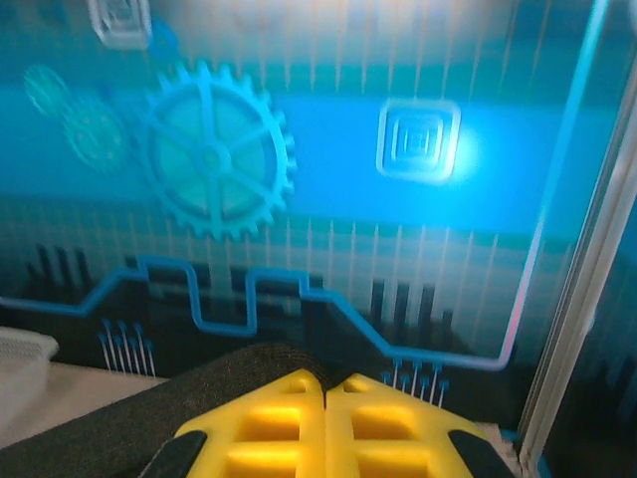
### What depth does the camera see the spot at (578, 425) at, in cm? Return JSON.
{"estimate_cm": 60.4}

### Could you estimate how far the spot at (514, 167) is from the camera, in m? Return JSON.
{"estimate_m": 0.565}

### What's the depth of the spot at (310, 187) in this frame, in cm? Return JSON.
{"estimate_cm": 63.3}

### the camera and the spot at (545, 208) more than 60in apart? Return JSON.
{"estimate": false}

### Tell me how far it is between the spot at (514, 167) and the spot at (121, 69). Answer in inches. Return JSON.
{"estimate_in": 24.3}

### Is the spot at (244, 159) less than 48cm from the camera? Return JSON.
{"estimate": false}

